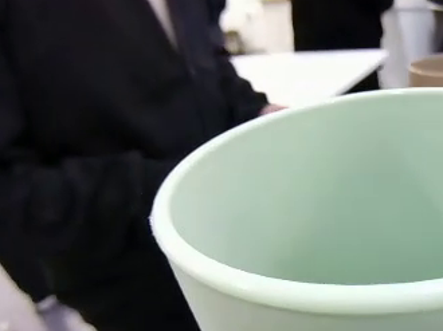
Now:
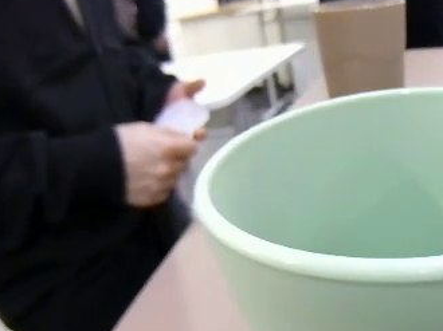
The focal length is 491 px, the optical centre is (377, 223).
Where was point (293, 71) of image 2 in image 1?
hidden
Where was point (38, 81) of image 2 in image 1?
[135, 102]
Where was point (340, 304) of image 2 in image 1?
on the gripper
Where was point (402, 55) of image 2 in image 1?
out of view
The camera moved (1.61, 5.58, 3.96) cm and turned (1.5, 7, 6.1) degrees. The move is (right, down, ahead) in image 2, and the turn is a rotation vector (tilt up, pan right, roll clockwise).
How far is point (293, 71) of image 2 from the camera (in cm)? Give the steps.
In image 1: hidden, so can't triangulate
Estimated depth: about 377.3 cm
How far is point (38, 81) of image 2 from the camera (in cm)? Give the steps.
In image 1: (135, 102)
Lens distortion: too large to triangulate
Estimated depth: about 38.4 cm
